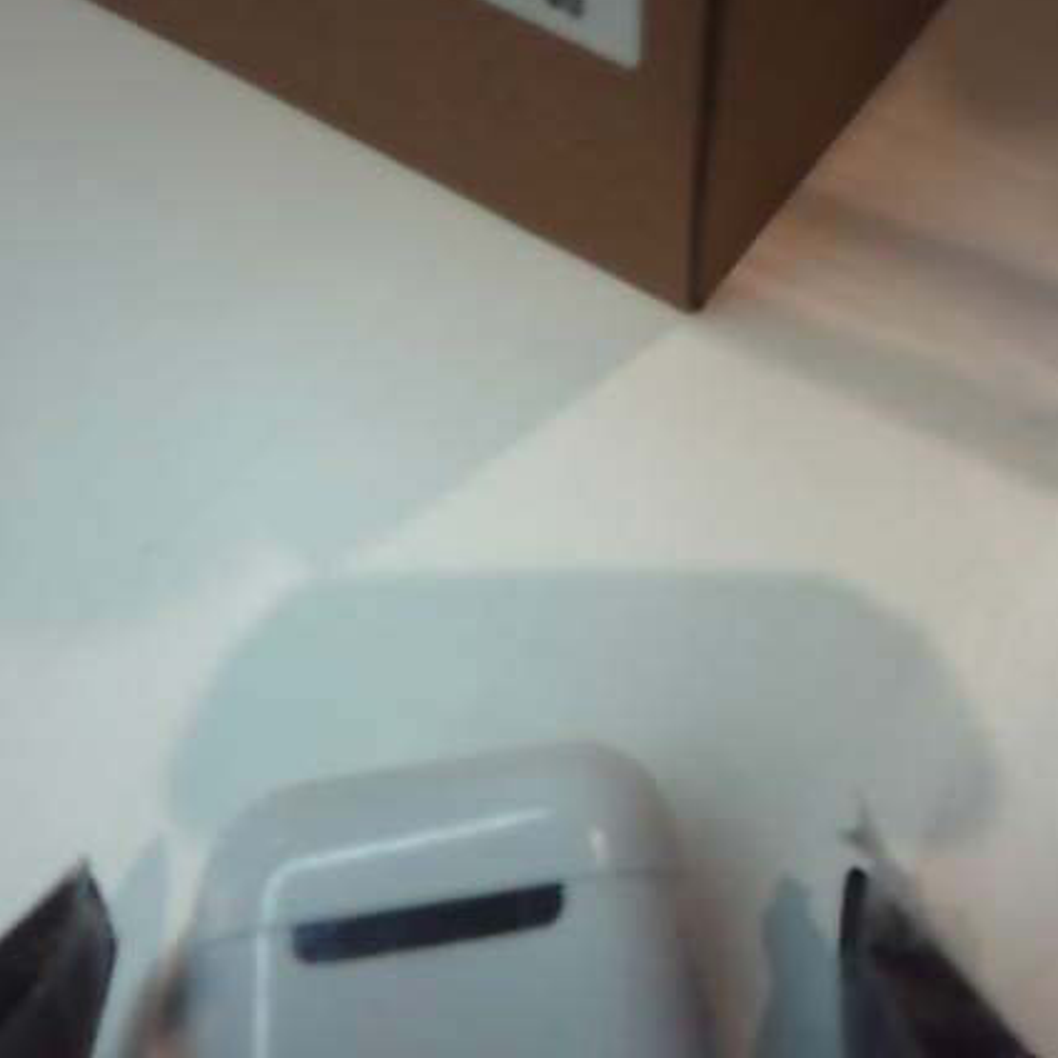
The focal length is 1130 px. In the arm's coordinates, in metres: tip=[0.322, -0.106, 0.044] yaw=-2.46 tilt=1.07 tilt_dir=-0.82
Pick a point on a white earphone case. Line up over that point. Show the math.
White earphone case: pixel (445, 909)
Going straight down, the gripper lands at: (505, 957)
Offset right in the picture ≈ -0.007 m
Offset up in the picture ≈ 0.004 m
Picture right, in the arm's axes = (cos(yaw), sin(yaw)) = (cos(-2.46), sin(-2.46)) = (-0.777, -0.630)
Picture up, in the arm's axes = (-sin(yaw), cos(yaw)) = (0.630, -0.777)
Move = offset right × picture right + offset up × picture up = -0.007 × (-0.777, -0.630) + 0.004 × (0.630, -0.777) = (0.008, 0.001) m
New position = tip + move = (0.322, -0.106) + (0.008, 0.001) = (0.330, -0.105) m
Length of the move = √(0.008² + 0.001²) = 0.008 m
Lined up to begin with (within 0.02 m)? 0.008 < 0.02, so yes
